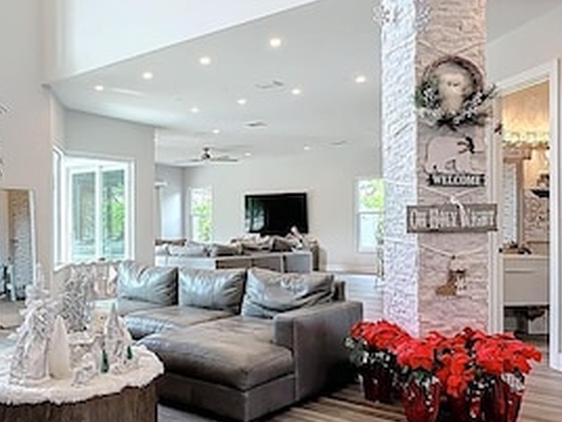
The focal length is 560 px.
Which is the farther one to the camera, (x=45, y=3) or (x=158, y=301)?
(x=45, y=3)

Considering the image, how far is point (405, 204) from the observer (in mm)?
4244

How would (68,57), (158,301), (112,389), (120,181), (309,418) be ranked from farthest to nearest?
(120,181)
(68,57)
(158,301)
(309,418)
(112,389)

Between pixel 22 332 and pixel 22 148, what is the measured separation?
4480 mm

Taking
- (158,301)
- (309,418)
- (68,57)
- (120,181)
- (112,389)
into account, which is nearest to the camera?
(112,389)

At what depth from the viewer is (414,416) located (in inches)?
144

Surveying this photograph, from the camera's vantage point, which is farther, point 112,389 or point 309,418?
point 309,418

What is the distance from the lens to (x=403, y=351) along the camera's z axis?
373cm

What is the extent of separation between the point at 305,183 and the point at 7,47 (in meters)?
9.97

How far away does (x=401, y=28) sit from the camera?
437cm

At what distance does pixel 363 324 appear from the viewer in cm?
422

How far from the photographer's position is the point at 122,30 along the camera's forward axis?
19.9 feet

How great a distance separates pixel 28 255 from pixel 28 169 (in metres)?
1.10

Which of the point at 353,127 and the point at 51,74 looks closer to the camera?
the point at 51,74

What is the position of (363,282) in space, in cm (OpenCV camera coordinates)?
(150, 145, 1200)

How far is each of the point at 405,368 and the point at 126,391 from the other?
179cm

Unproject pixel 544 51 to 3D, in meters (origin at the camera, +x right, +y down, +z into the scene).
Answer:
(2.15, -1.37, 5.51)

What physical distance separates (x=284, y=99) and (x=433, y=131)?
4.63 metres

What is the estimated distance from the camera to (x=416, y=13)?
4.16 meters

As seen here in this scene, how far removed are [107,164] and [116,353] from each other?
7.69 m

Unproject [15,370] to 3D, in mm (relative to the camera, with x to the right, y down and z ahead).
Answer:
(-1341, 808, 2583)

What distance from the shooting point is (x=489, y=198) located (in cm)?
469

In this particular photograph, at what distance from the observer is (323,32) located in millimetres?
5634
